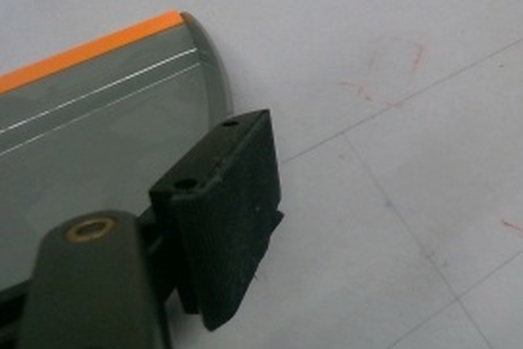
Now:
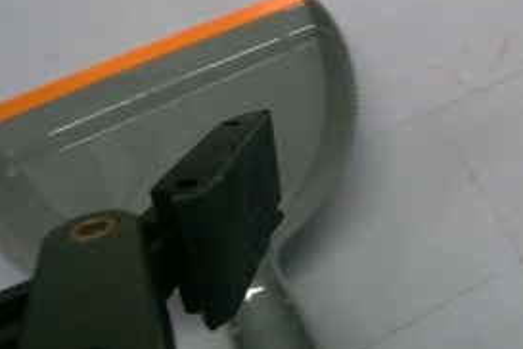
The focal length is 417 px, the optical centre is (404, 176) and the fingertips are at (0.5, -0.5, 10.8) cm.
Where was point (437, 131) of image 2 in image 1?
[346, 155]
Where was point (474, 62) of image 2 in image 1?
[385, 74]
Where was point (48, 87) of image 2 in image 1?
out of view
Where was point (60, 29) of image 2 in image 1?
out of view
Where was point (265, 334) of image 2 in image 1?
out of view
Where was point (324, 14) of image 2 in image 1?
[204, 34]
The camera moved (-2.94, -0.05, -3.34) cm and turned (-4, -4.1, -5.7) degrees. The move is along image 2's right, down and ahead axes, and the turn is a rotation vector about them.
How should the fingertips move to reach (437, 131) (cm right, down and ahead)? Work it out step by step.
In image 1: (346, 155)
Lens distortion: small
Corrected for the turn = (346, 155) rotated by (4, 4.1, 5.7) degrees = (380, 122)
Shift in x = 380 - 437 = -57 px
Pixels from centre = 380 - 404 = -24 px
Depth = (focal length * move right - pixels from centre * move ahead) / shift = (417 * (-2.94) - (-24) * (-3.34)) / (-57) = (-1225.98 - 80.16) / (-57) = -1306.14 / (-57) = 22.9 cm
Right of the camera = (x - centre x) * depth / focal length = (437 - 404) * 22.9 / 417 = 1.8 cm
Down from the camera = (y - centre y) * depth / focal length = (131 - 176) * 22.9 / 417 = -2.5 cm
From the fingertips = (right, down, depth) - fingertips = (1.8, -2.5, 22.9) - (0.5, -0.5, 10.8) = (1.3, -2.0, 12.1) cm
Would closing now pinch that exact spot? no
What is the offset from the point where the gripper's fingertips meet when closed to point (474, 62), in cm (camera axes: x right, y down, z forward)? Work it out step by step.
In image 1: (385, 74)
Lens distortion: small
Corrected for the turn = (385, 74) rotated by (4, 4.1, 5.7) degrees = (427, 43)
Shift in x = 427 - 474 = -47 px
Pixels from centre = 427 - 404 = 23 px
Depth = (focal length * move right - pixels from centre * move ahead) / shift = (417 * (-2.94) - 23 * (-3.34)) / (-47) = (-1225.98 - (-76.82)) / (-47) = -1149.16 / (-47) = 24.5 cm
Right of the camera = (x - centre x) * depth / focal length = (474 - 404) * 24.5 / 417 = 4.1 cm
Down from the camera = (y - centre y) * depth / focal length = (62 - 176) * 24.5 / 417 = -6.7 cm
From the fingertips = (right, down, depth) - fingertips = (4.1, -6.7, 24.5) - (0.5, -0.5, 10.8) = (3.6, -6.2, 13.7) cm
Would closing now pinch that exact spot? no
